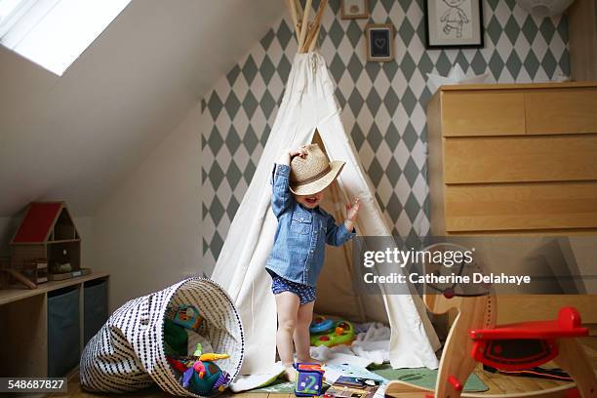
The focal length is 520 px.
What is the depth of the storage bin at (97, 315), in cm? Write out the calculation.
Endpoints: (85, 282), (85, 345)
True span ≈ 34.4 cm
Apparent span = 345 − 282 = 63 px
Distance from the camera = focal length × true span ÷ apparent span = 520 × 34.4 ÷ 63 = 283.9 cm
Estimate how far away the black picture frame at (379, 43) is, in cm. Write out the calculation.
Endpoints: (379, 24), (379, 62)
True span ≈ 26.2 cm
Apparent span = 62 − 24 = 38 px
Distance from the camera = focal length × true span ÷ apparent span = 520 × 26.2 ÷ 38 = 358.5 cm
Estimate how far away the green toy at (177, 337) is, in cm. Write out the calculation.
Endpoints: (172, 320), (172, 355)
True span ≈ 16.3 cm
Apparent span = 355 − 320 = 35 px
Distance from the camera = focal length × true span ÷ apparent span = 520 × 16.3 ÷ 35 = 242.2 cm
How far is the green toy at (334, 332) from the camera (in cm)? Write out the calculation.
Endpoints: (310, 331), (355, 331)
True span ≈ 25.3 cm
Apparent span = 355 − 310 = 45 px
Distance from the camera = focal length × true span ÷ apparent span = 520 × 25.3 ÷ 45 = 292.4 cm
